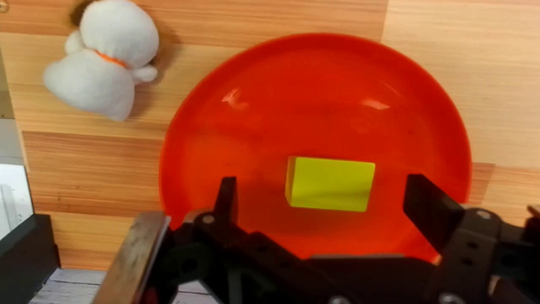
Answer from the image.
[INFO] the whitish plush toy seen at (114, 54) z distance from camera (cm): 16.6
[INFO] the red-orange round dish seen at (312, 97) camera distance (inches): 7.5
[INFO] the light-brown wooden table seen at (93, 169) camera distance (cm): 21.8
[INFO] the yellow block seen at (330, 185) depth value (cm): 20.0
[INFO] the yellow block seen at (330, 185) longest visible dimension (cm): 5.6
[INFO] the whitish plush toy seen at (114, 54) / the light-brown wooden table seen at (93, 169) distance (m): 0.092
